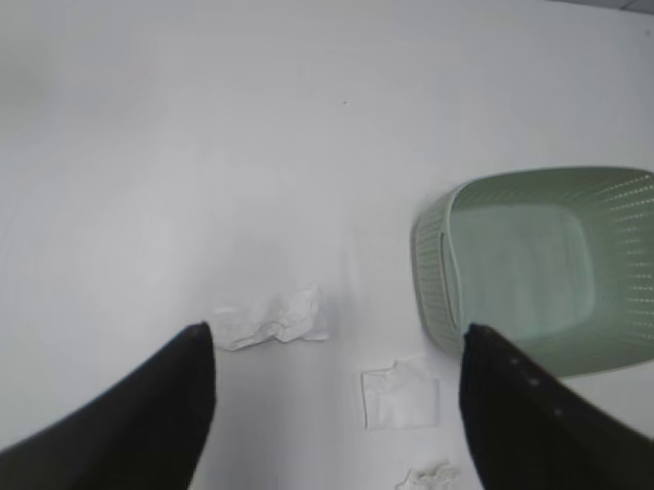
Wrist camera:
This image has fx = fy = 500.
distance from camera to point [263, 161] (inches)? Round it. 16
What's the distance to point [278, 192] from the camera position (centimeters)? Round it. 41
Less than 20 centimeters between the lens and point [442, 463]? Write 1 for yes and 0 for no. 0
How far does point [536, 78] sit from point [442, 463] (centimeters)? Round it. 36
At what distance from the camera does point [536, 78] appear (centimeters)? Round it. 48
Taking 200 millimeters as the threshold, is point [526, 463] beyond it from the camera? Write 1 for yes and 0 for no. 0
